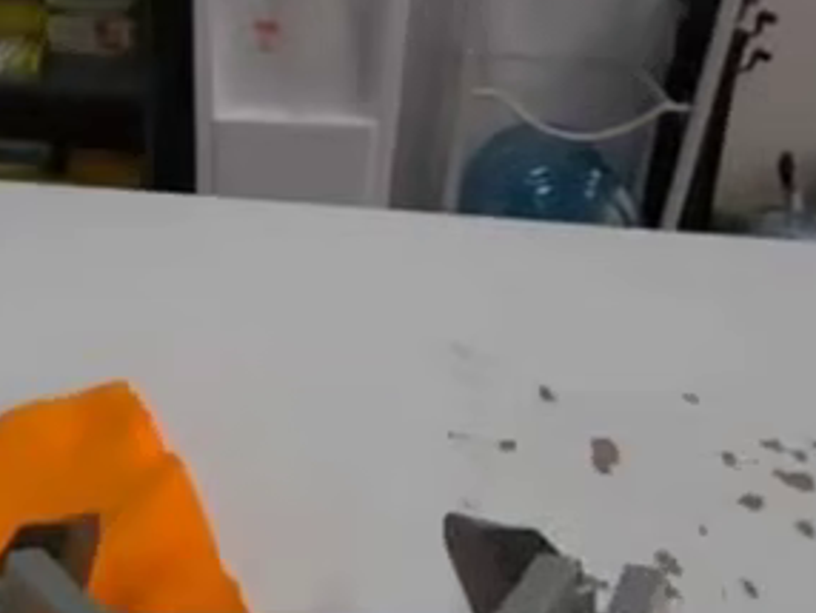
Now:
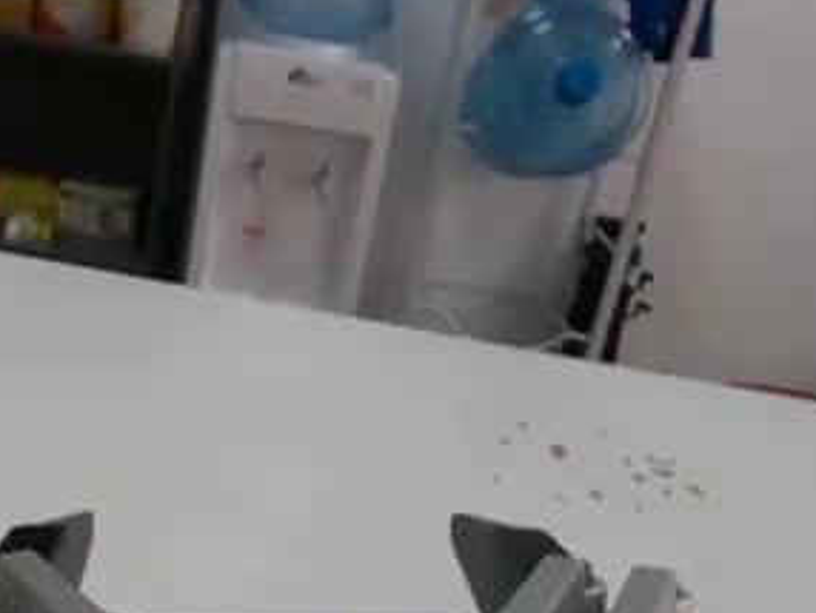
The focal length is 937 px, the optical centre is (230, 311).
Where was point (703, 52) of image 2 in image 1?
out of view
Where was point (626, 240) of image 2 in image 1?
out of view
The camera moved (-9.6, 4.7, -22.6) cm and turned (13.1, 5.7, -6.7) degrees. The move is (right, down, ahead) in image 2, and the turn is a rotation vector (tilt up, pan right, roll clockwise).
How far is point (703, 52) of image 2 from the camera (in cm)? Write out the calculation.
In image 1: out of view, so can't triangulate
Depth ≈ 147.1 cm
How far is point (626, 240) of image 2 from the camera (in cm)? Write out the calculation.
In image 1: out of view, so can't triangulate
Depth ≈ 158.1 cm
